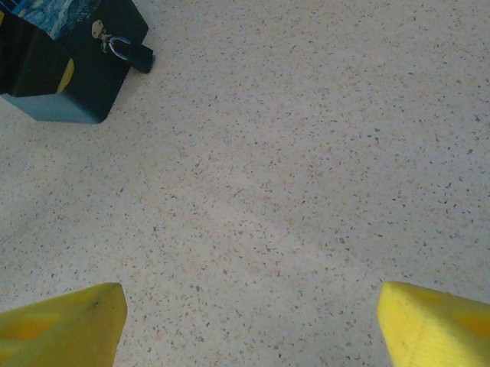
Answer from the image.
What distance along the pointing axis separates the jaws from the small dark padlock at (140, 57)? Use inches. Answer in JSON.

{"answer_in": 12.8}

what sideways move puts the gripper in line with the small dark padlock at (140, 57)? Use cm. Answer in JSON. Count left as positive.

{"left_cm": 13.1}

